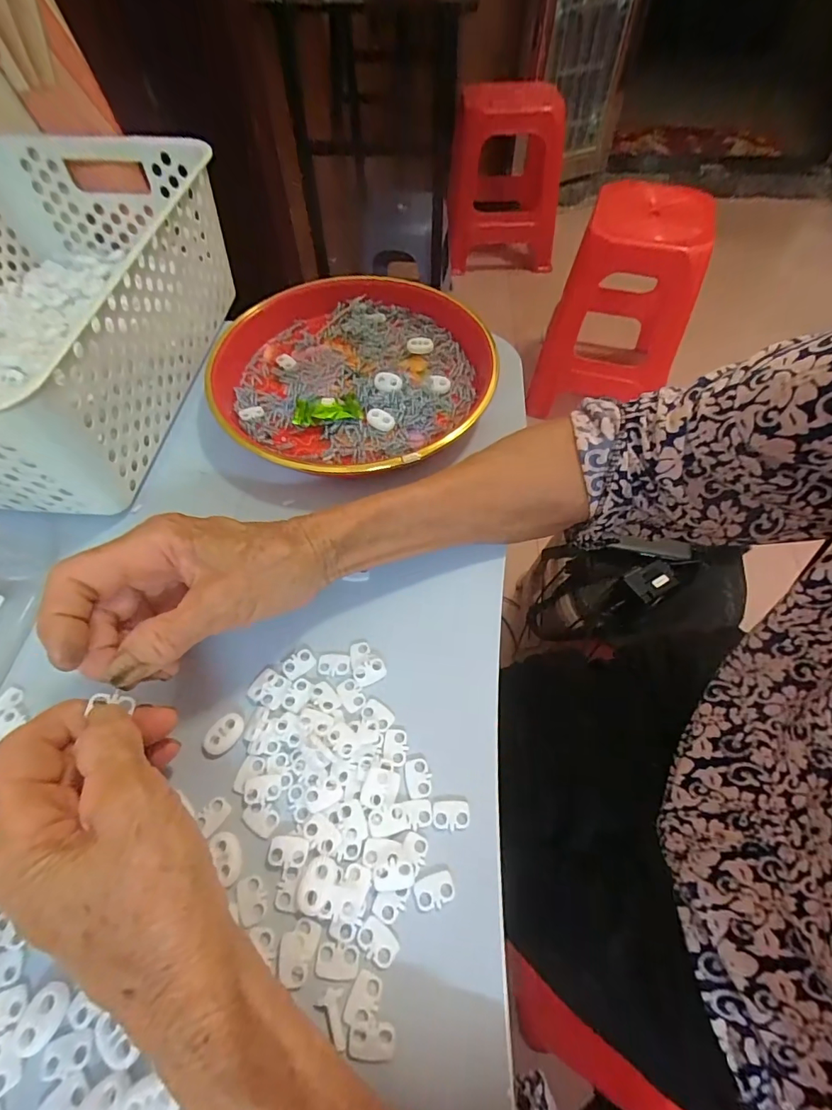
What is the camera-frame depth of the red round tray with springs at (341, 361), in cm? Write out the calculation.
Edges: (204, 377), (498, 377)
Physical size parallel to the image plane ≈ 23.3 cm
Size in pixels = 498 − 204 = 294 px
Focal length ≈ 470 px
Depth = focal length × physical size / size in pixels = 470 × 23.3 / 294 = 37.2 cm
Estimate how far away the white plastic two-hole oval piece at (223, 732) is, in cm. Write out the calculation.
Edges: (241, 716), (205, 755)
Physical size parallel to the image plane ≈ 2.8 cm
Size in pixels = √((241 − 205)² + (755 − 716)²) = 53 px
Depth = focal length × physical size / size in pixels = 470 × 2.8 / 53 = 24.8 cm
